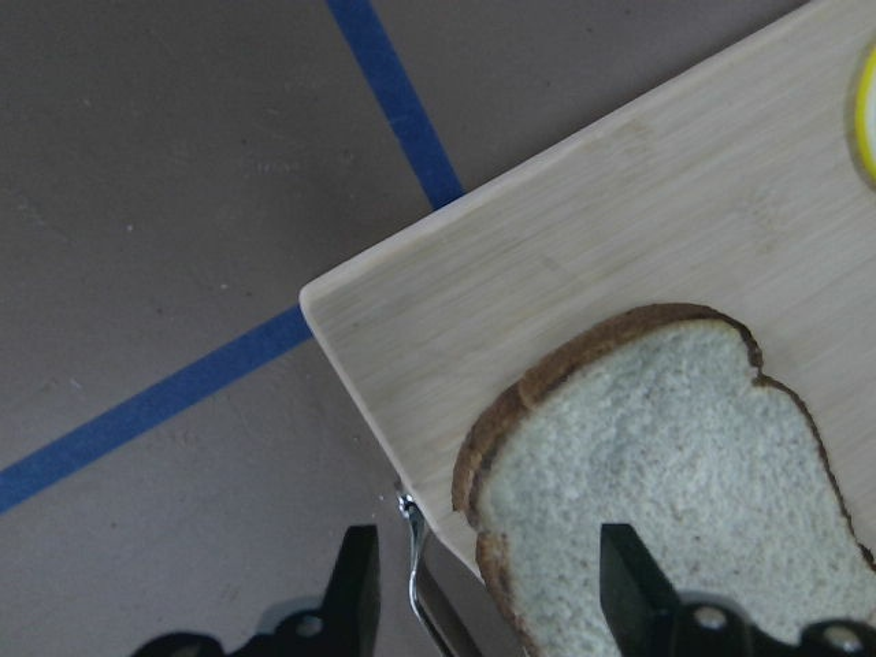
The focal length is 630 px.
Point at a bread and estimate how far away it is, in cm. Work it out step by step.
Position in the image: (652, 424)
Opposite edges: (484, 580), (817, 434)
Size in the image = sqrt((817 - 484)^2 + (580 - 434)^2) = 364 px
Physical size ≈ 10.3 cm
Depth = focal length * physical size / size in the image = 630 * 10.3 / 364 = 17.8 cm
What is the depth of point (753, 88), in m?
0.170
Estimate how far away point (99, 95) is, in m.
0.151
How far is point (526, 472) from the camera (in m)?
0.167
